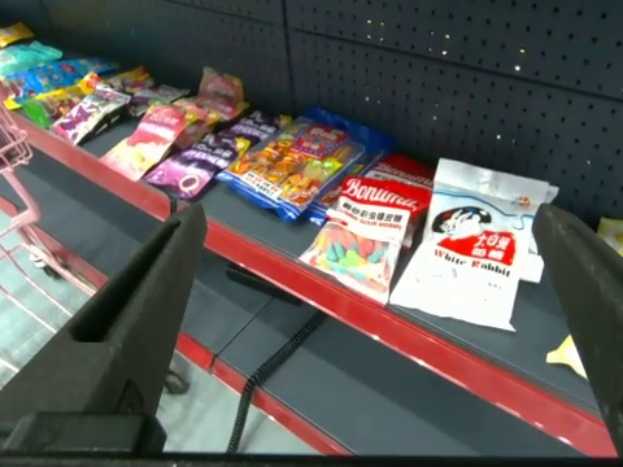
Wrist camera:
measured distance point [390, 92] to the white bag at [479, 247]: 29.6 centimetres
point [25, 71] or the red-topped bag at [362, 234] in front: the red-topped bag at [362, 234]
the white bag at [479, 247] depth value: 50.6 centimetres
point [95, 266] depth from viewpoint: 113.2 centimetres
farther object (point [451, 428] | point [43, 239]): point [43, 239]
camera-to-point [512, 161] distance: 61.3 centimetres
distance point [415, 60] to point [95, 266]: 94.0 centimetres
